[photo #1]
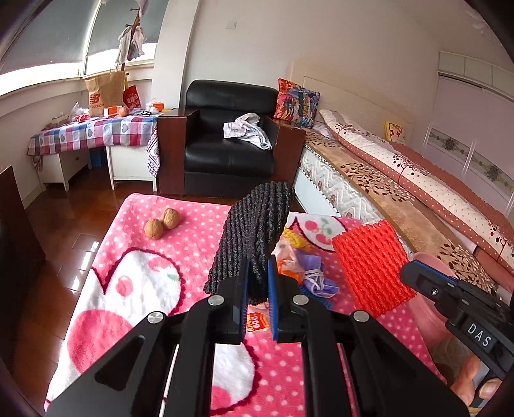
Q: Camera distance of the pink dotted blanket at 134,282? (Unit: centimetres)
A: 22 cm
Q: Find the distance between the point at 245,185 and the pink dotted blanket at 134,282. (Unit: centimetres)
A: 109 cm
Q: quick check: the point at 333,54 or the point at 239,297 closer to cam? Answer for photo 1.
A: the point at 239,297
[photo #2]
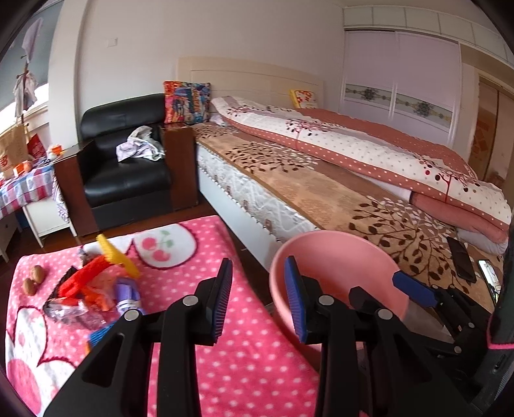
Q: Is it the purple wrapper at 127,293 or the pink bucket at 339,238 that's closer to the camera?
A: the purple wrapper
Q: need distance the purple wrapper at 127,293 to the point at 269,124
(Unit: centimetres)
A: 95 cm
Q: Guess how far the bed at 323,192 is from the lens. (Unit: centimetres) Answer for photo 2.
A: 53 cm
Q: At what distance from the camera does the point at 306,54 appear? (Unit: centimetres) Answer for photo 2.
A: 186 cm
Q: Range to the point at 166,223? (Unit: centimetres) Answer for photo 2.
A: 117 cm
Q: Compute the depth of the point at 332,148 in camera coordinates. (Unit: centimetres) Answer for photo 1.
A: 112 cm
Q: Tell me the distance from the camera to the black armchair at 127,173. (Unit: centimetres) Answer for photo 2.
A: 99 cm
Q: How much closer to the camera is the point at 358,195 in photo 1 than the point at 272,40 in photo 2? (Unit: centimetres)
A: 84 cm
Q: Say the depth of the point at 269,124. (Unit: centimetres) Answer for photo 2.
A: 95 cm
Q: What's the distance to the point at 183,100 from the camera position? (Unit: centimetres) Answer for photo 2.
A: 132 cm
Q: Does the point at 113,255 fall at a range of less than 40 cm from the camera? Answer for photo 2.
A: yes
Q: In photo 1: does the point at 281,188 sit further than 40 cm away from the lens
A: no
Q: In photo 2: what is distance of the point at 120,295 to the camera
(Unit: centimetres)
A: 21 cm
